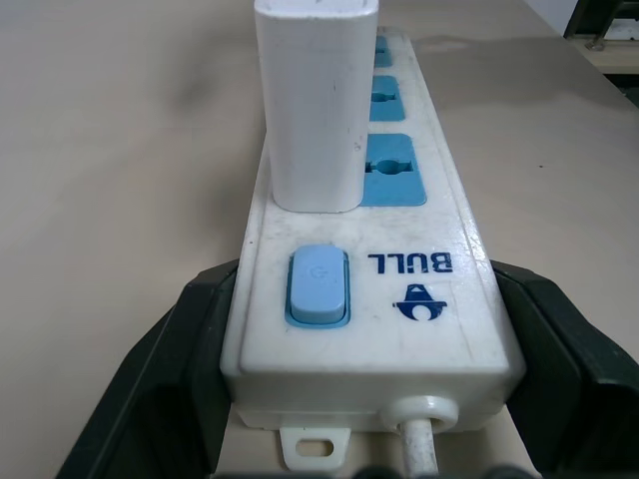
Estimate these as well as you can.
What's the 3D distance point column 60, row 207 to the long white plastic power strip @ column 419, row 250? Answer in inches. Roughly is fine. Reply in plain English.
Answer: Measured in 3D, the distance from point column 60, row 207 to the long white plastic power strip @ column 419, row 250 is 6 inches.
Which has the lower depth value, the long white plastic power strip @ column 419, row 250 or point column 213, row 92? Reply in plain English.
Answer: Comparing the long white plastic power strip @ column 419, row 250 with point column 213, row 92, the nearer to the camera is the long white plastic power strip @ column 419, row 250.
what is distance of point column 365, row 215 to the camera
Answer in inches. Roughly is fine. Reply in plain English.
Answer: Point column 365, row 215 appears at a camera distance of 4 inches.
